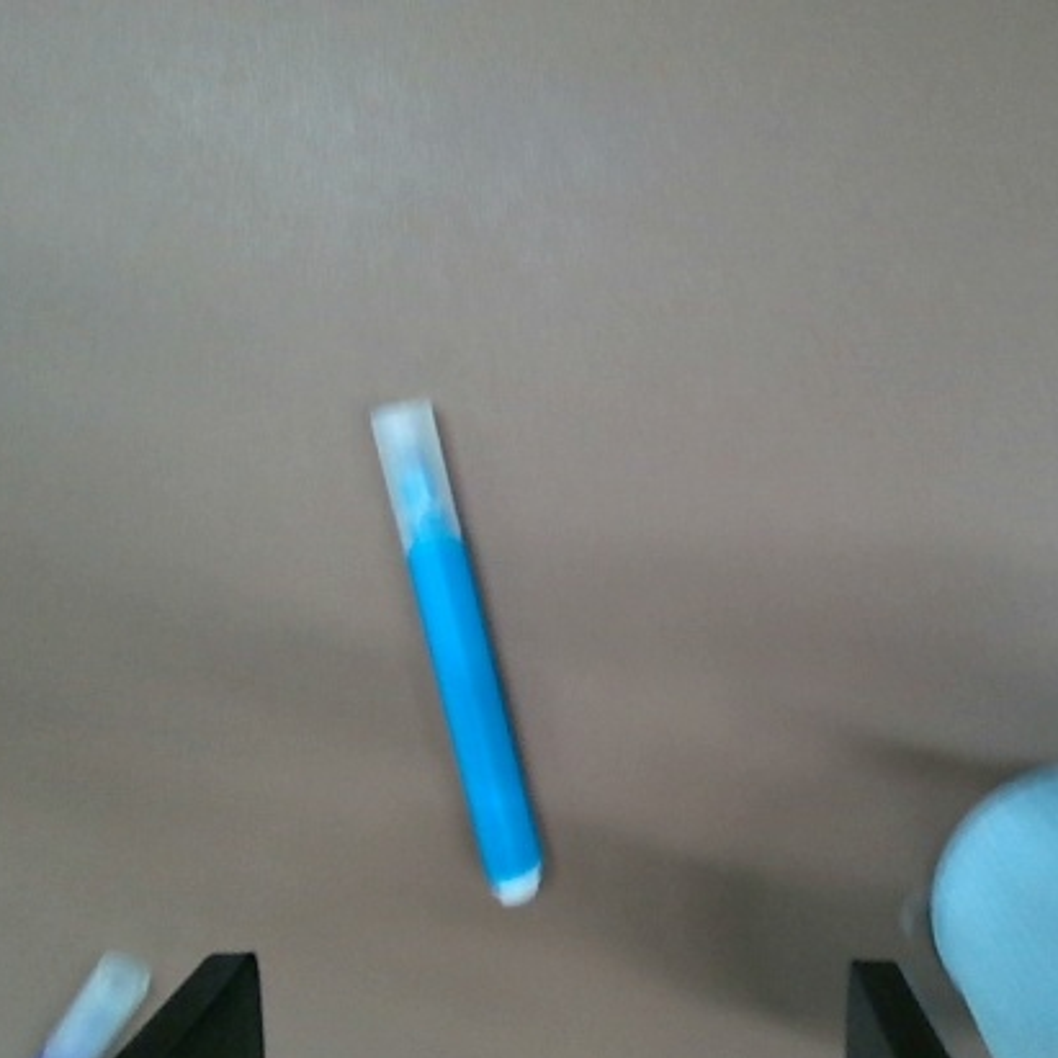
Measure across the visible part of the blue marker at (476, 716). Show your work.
Real span ≈ 13.6 cm
Opposite edges: (399, 405), (522, 902)
Apparent span = √((522 - 399)² + (902 - 405)²) = 512 px
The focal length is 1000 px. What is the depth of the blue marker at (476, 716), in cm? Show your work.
Depth = focal length · real span / apparent span = 1000 · 13.6 / 512 = 26.6 cm
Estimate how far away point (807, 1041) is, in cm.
28.6
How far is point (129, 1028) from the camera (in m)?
0.297
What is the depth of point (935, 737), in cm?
26.5
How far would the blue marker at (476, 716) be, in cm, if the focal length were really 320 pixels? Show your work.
Depth = focal length · real span / apparent span = 320 · 13.6 / 512 = 8.5 cm
